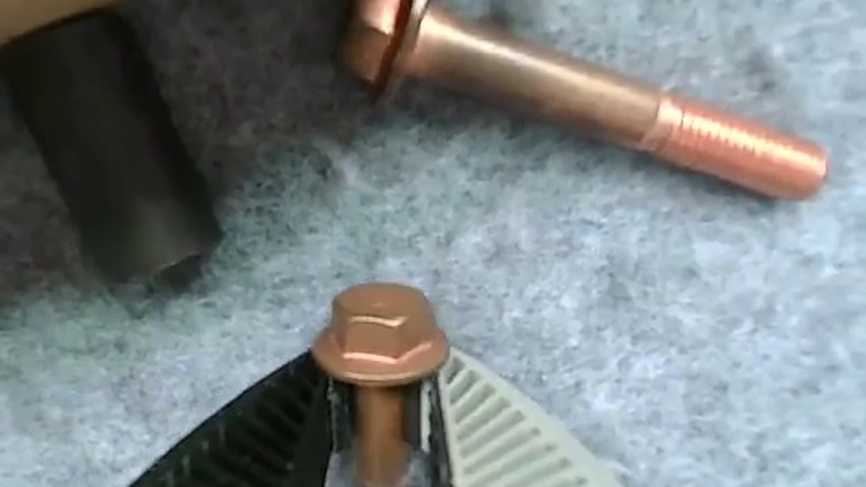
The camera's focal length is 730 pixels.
**Question:** Mirror the photo across its vertical centre line. From the loose bolt at 577,86, which way is the copper bolt at 381,343 now, left or right?
**Answer:** right

**Question:** A vertical partition drawn in the image halfway between the black sleeve at 107,167 and the copper bolt at 381,343 splits the picture in two. Which part holds the black sleeve at 107,167: left or right?
**Answer:** left

**Question:** If paper is unrolled rightward across the image from beyond both, which of the black sleeve at 107,167 or the loose bolt at 577,86 vanishes under it first?
**Answer:** the black sleeve

